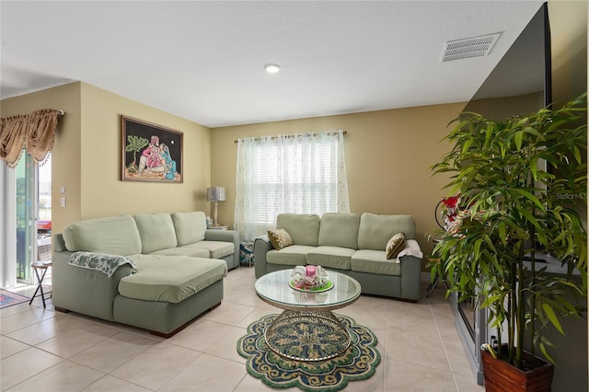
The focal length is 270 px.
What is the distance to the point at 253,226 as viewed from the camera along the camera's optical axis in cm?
487

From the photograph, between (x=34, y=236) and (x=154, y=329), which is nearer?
(x=154, y=329)

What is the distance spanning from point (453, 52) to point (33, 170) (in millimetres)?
5375

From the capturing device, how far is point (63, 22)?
2.05 m

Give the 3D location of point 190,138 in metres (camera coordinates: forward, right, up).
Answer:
(4.85, -1.87, 1.04)

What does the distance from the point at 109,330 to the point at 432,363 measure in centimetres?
277

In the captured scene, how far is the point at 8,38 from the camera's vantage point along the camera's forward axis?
2.24m

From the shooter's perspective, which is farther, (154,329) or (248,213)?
(248,213)

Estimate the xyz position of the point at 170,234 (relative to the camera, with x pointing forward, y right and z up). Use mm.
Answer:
(3898, -1795, -554)

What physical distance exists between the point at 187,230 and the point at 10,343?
7.16 ft

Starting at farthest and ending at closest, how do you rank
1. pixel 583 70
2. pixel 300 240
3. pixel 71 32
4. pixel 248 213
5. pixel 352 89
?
pixel 248 213 > pixel 300 240 > pixel 352 89 > pixel 71 32 > pixel 583 70

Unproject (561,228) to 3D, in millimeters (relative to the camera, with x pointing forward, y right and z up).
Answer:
(1050, 1044, -128)

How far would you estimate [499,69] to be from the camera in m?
2.15

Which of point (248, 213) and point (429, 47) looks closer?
point (429, 47)

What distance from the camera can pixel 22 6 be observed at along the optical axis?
6.16 ft

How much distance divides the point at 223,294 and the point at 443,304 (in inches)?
101

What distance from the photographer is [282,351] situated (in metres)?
2.11

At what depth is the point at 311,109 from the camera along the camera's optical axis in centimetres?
413

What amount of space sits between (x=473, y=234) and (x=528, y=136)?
1.52ft

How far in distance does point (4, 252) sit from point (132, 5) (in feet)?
13.2

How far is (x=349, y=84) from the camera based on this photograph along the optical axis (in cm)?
322

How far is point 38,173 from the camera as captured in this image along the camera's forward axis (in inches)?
147

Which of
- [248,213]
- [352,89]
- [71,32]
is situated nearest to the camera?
[71,32]
